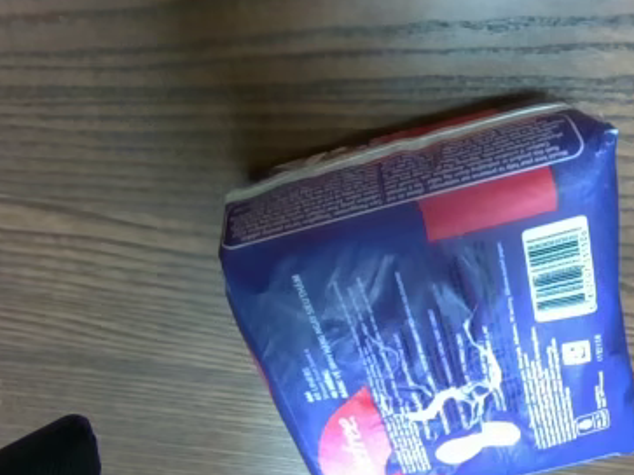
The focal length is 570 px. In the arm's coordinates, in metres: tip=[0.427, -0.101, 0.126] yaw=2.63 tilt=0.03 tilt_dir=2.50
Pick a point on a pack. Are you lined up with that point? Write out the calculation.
Pack: pixel (421, 247)
Going straight down, the gripper lands at: (373, 251)
Error right in the picture ≈ 0.014 m
Error up in the picture ≈ 0.002 m
Picture right, in the arm's axes = (cos(yaw), sin(yaw)) = (cos(2.63), sin(2.63)) = (-0.872, 0.490)
Picture up, in the arm's axes = (-sin(yaw), cos(yaw)) = (-0.490, -0.872)
Move = error right * picture right + error up * picture up = 0.014 * (-0.872, 0.490) + 0.002 * (-0.490, -0.872) = (-0.013, 0.005) m
Goal = tip + move = (0.427, -0.101) + (-0.013, 0.005) = (0.414, -0.096) m
Distance to move = sqrt((-0.013)^2 + 0.005^2) = 0.014 m
Lined up (within 0.02 m)? 0.014 < 0.02, so yes
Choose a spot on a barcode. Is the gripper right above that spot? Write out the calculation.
Barcode: pixel (558, 243)
Going straight down, the gripper lands at: (373, 251)
Error right in the picture ≈ 0.052 m
Error up in the picture ≈ 0.003 m
Picture right, in the arm's axes = (cos(yaw), sin(yaw)) = (cos(2.63), sin(2.63)) = (-0.872, 0.490)
Picture up, in the arm's axes = (-sin(yaw), cos(yaw)) = (-0.490, -0.872)
Move = error right * picture right + error up * picture up = 0.052 * (-0.872, 0.490) + 0.003 * (-0.490, -0.872) = (-0.047, 0.023) m
Goal = tip + move = (0.427, -0.101) + (-0.047, 0.023) = (0.380, -0.078) m
Distance to move = sqrt((-0.047)^2 + 0.023^2) = 0.052 m
Lined up (within 0.02 m)? 0.052 >= 0.02, so no
